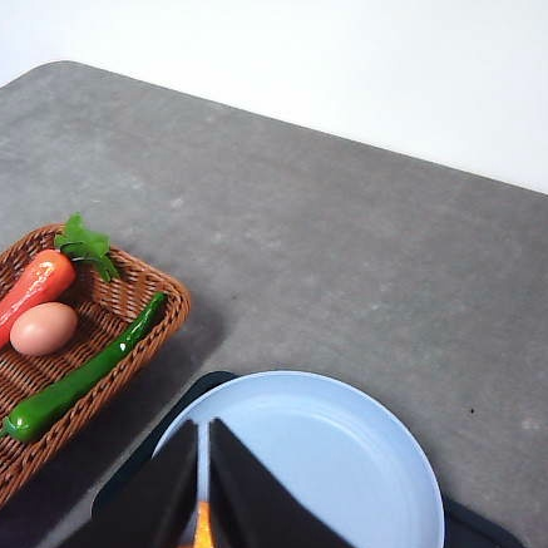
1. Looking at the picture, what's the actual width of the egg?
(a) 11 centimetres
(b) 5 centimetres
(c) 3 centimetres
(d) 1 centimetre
(b) 5 centimetres
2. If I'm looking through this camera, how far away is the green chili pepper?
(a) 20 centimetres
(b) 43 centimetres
(b) 43 centimetres
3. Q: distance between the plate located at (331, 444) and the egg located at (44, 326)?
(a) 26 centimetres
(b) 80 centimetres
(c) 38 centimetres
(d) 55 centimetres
(a) 26 centimetres
